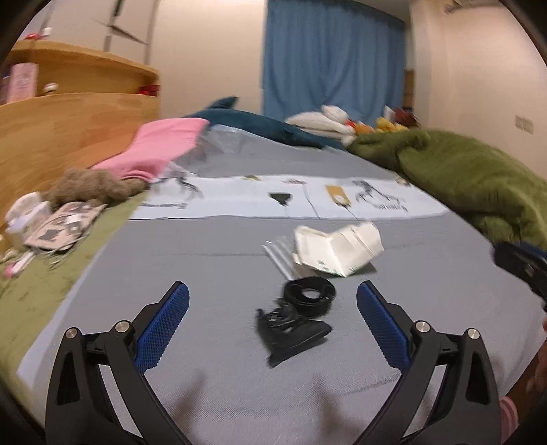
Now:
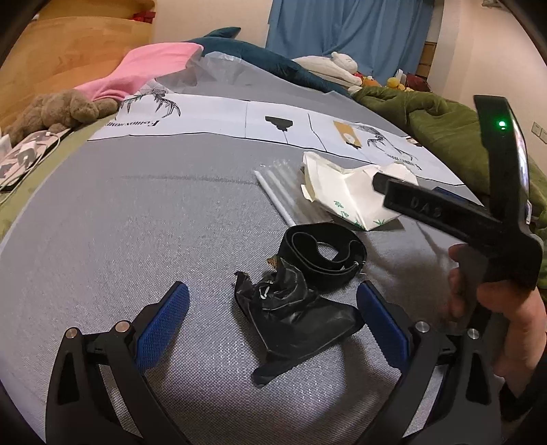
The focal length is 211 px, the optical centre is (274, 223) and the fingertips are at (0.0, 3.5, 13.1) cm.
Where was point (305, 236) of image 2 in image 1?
[296, 286]
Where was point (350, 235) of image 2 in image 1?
[326, 282]
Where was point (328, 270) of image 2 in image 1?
[310, 303]
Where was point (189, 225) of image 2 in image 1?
[221, 286]
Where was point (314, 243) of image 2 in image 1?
[300, 290]
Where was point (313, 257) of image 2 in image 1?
[301, 297]
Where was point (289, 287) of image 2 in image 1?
[286, 314]
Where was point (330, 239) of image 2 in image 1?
[314, 285]
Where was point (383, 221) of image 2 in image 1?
[356, 268]
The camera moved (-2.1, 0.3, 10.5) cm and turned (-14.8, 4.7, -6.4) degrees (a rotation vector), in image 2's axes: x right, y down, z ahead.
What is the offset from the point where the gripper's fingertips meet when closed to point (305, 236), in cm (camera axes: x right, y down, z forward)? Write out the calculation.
Same point in image 1: (296, 286)
Lens distortion: small
With the camera's turn undone = (296, 286) rotated by (14.8, -4.7, 6.4) degrees = (274, 231)
Shift in x = 274 - 305 = -31 px
Pixels from centre = 274 - 274 = 0 px
Depth = (focal length * move right - pixels from centre * move ahead) / shift = (211 * (-2.1) - 0 * 10.5) / (-31) = (-443.1 - 0) / (-31) = -443.1 / (-31) = 14.3 cm
Right of the camera = (x - centre x) * depth / focal length = (305 - 274) * 14.3 / 211 = 2.1 cm
Down from the camera = (y - centre y) * depth / focal length = (236 - 223) * 14.3 / 211 = 0.9 cm
Offset = (right, down, depth) - fingertips = (2.1, 0.9, 14.3) - (0.0, 3.5, 13.1) = (2.1, -2.6, 1.2) cm
Is that point where the fingertips would close? no
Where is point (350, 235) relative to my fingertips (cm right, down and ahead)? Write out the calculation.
Same point in image 1: (326, 282)
Lens distortion: small
With the camera's turn undone = (326, 282) rotated by (14.8, -4.7, 6.4) degrees = (303, 230)
Shift in x = 303 - 350 = -47 px
Pixels from centre = 303 - 274 = 29 px
Depth = (focal length * move right - pixels from centre * move ahead) / shift = (211 * (-2.1) - 29 * 10.5) / (-47) = (-443.1 - 304.5) / (-47) = -747.6 / (-47) = 15.9 cm
Right of the camera: about 6.0 cm
Down from the camera: about 1.0 cm
Offset = (right, down, depth) - fingertips = (6.0, 1.0, 15.9) - (0.0, 3.5, 13.1) = (6.0, -2.5, 2.8) cm
Is that point where the fingertips would close? no
